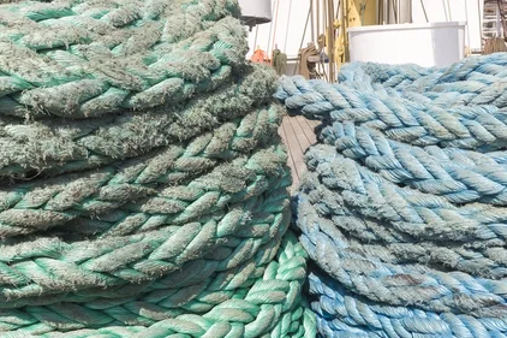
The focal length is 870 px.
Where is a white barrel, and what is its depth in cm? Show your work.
Position in the image: (409, 43)
Opposite edges: (350, 45), (464, 42)
Size in the image = sqrt((464 - 350)^2 + (45 - 42)^2) = 114 px
True size ≈ 65.0 cm
Distance from the camera = focal length * true size / size in the image = 870 * 65.0 / 114 = 496.1 cm
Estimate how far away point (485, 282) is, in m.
3.762
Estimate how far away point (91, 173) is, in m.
3.507
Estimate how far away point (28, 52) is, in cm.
339.2
